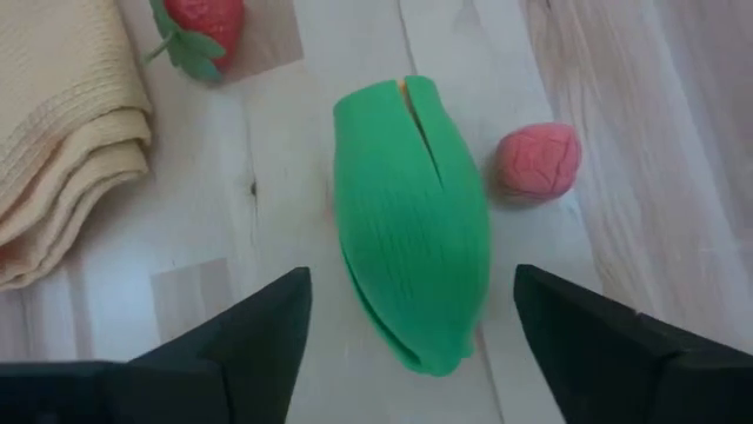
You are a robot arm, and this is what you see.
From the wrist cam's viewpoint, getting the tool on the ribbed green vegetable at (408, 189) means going up.
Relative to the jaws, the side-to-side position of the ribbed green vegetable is 0.2 cm left.
